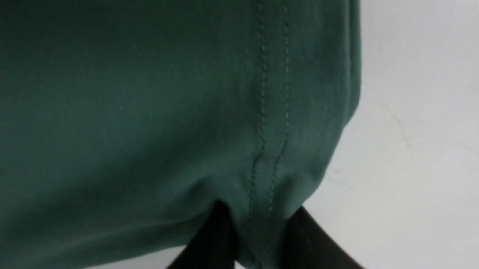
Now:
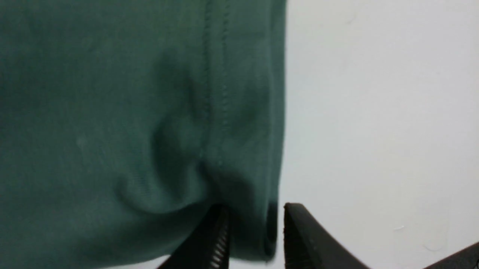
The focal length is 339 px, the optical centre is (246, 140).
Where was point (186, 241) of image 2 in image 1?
on the gripper
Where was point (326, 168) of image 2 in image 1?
out of view
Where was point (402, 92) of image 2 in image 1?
out of view
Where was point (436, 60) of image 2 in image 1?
out of view
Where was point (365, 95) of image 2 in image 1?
out of view
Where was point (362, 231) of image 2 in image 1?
out of view
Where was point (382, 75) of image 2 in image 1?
out of view
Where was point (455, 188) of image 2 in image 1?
out of view
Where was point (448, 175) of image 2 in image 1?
out of view
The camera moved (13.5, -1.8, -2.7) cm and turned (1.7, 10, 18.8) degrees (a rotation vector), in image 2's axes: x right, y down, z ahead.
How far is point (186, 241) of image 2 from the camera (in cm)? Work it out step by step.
Same point in image 1: it moves with the camera, so can't triangulate
Depth by eye ≈ 8.9 cm
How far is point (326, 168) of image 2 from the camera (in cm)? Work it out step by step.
Same point in image 1: out of view, so can't triangulate
Depth by eye ≈ 19.7 cm
